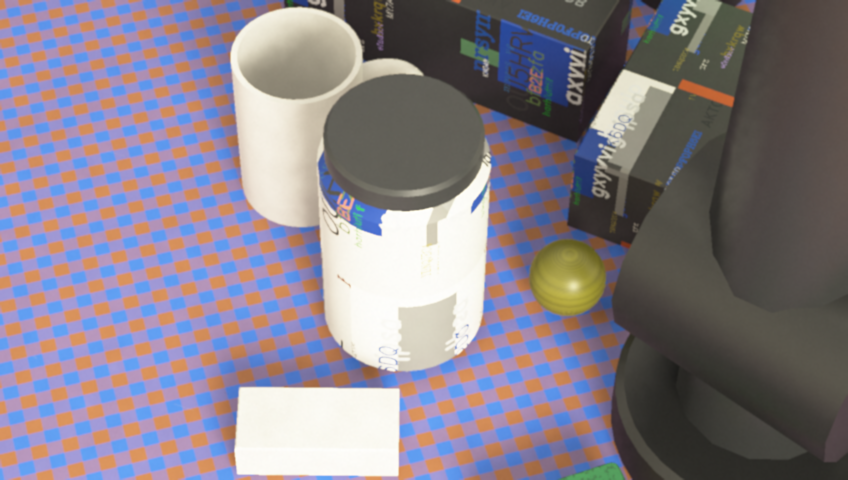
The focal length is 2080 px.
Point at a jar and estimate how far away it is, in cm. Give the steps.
Pixel: (403, 221)
Endpoints: (320, 222), (486, 222)
Size in pixels = 486 - 320 = 166 px
Actual size ~ 7.9 cm
Distance = focal length * actual size / size in pixels = 2080 * 7.9 / 166 = 99.0 cm
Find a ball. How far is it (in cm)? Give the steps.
Pixel: (567, 277)
Endpoints: (529, 277), (605, 277)
Size in pixels = 605 - 529 = 76 px
Actual size ~ 3.9 cm
Distance = focal length * actual size / size in pixels = 2080 * 3.9 / 76 = 106.7 cm
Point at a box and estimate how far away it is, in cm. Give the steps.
Pixel: (317, 431)
Endpoints: (236, 430), (398, 432)
Size in pixels = sqrt((398 - 236)**2 + (432 - 430)**2) = 162 px
Actual size ~ 7.9 cm
Distance = focal length * actual size / size in pixels = 2080 * 7.9 / 162 = 101.4 cm
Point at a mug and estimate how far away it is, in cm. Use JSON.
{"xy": [287, 127], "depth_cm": 105.1}
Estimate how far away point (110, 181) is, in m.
1.133
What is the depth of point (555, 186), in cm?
113.4
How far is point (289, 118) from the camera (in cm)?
104.6
